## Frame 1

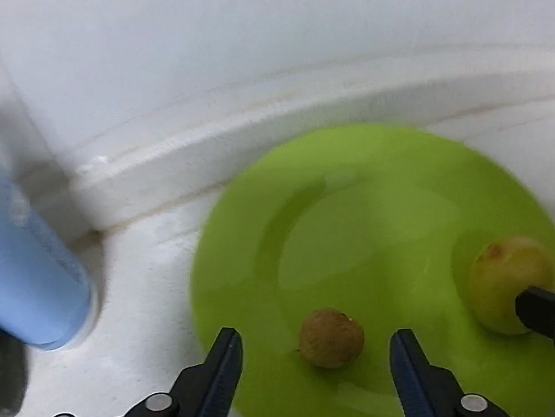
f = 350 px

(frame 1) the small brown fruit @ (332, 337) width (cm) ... 3
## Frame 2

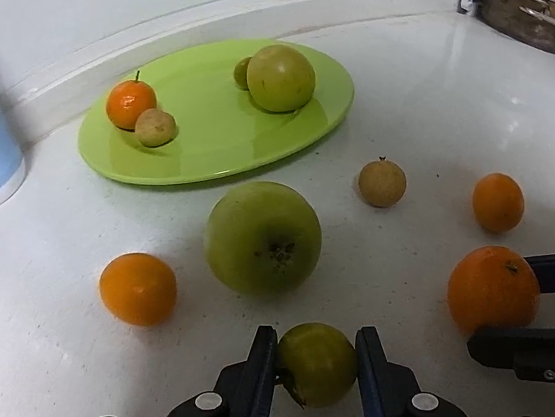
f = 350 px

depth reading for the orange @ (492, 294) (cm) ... 12
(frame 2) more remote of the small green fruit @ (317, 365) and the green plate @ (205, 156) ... green plate
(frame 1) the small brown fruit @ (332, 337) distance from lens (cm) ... 15
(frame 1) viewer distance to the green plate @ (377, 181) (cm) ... 22
